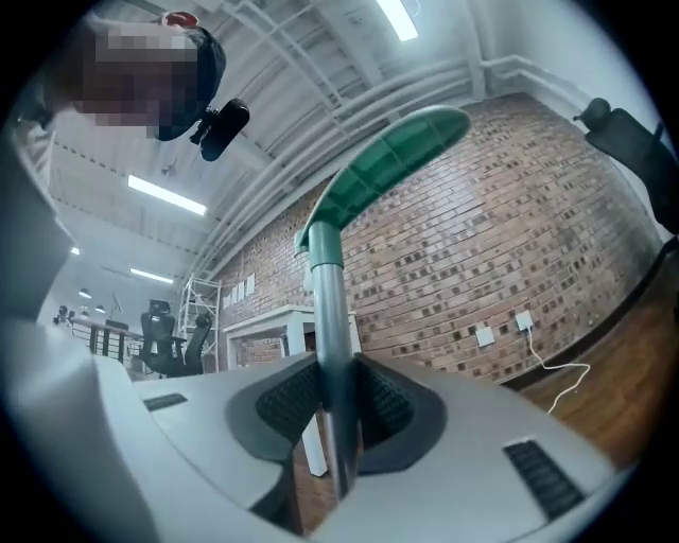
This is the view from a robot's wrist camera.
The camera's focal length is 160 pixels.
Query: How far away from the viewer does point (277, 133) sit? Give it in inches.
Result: Around 61.4 in
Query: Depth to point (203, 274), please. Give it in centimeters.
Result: Around 357.7 cm
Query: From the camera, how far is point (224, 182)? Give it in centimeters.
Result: Around 196.0 cm
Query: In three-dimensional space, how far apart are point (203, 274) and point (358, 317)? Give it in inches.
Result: Around 181.6 in
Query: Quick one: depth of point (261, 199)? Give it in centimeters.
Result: Around 203.2 cm
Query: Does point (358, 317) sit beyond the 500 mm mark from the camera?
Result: Yes
